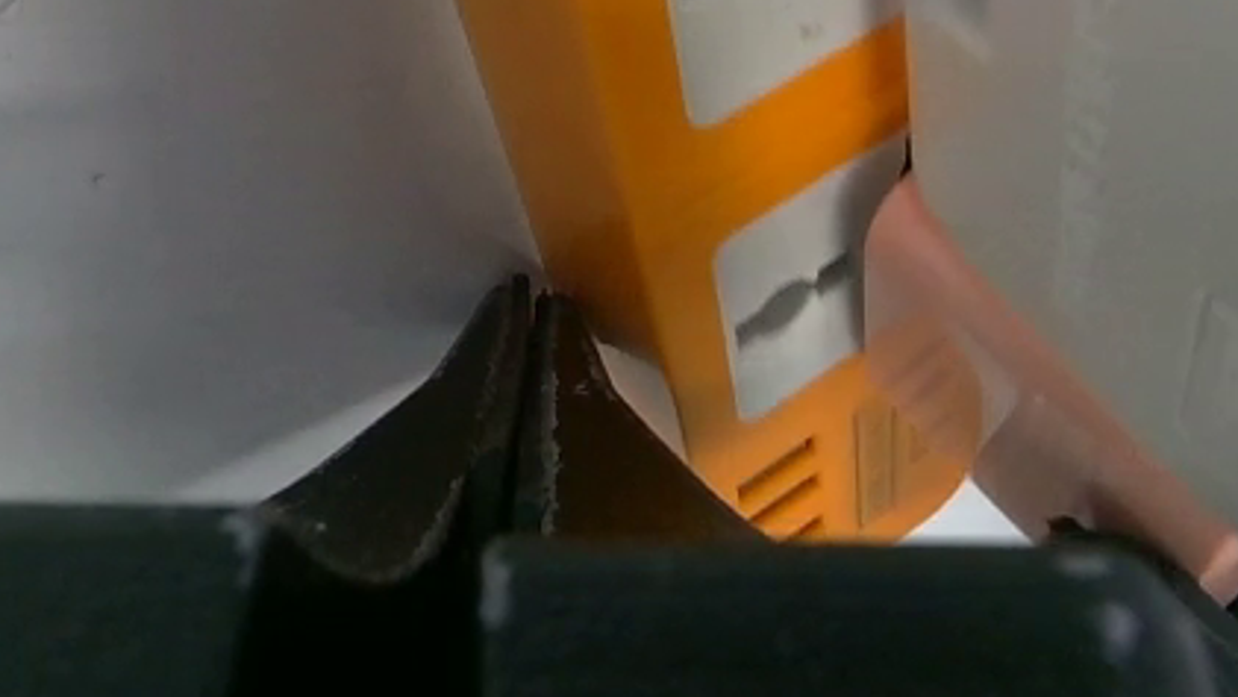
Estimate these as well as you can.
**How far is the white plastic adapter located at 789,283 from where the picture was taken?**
It's about 0.134 m away.

